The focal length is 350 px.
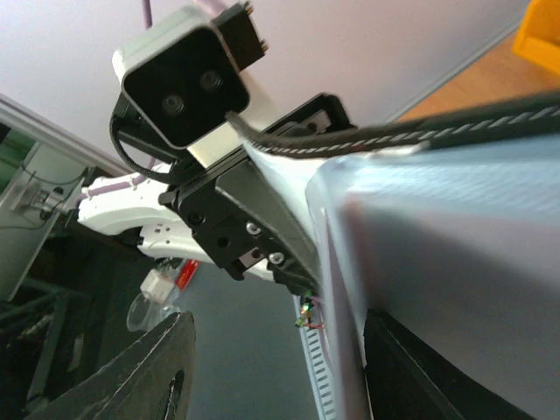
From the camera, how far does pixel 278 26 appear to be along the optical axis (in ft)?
1.827

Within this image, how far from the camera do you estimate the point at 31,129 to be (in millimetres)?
602

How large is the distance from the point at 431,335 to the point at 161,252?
451mm

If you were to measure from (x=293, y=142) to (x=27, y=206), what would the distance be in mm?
874

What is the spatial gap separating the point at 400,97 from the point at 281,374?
0.560 meters

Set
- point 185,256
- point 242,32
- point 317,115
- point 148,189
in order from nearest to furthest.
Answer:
1. point 242,32
2. point 317,115
3. point 148,189
4. point 185,256

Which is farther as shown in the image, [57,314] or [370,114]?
[57,314]

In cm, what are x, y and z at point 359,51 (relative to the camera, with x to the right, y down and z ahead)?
(14.5, -27.7, 60.7)

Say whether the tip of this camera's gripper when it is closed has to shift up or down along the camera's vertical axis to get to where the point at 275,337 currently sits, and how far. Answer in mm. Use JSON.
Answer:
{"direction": "down", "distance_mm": 192}

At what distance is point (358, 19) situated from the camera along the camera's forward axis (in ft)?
1.865

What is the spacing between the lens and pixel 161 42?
0.126 m

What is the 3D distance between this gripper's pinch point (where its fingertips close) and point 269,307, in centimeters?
56.5

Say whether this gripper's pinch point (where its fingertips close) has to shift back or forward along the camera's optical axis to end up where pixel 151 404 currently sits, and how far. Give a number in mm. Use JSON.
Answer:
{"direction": "back", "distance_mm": 25}

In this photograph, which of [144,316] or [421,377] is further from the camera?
[144,316]

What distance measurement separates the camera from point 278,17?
0.547 meters

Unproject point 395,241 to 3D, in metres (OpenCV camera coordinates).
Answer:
(0.025, 0.007, 0.073)

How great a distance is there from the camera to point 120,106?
0.210m

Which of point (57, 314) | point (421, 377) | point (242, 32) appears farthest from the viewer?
point (57, 314)

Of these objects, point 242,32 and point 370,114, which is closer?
point 242,32

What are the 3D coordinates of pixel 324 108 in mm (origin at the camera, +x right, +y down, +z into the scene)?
(24, -52, 178)

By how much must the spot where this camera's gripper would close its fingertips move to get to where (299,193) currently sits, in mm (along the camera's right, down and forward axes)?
(5, -38, 0)

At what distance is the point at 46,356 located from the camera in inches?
113.37

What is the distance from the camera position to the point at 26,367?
2817mm

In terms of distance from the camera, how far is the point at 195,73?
13.4 cm

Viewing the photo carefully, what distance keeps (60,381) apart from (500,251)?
364.8 cm

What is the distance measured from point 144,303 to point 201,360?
0.730 ft
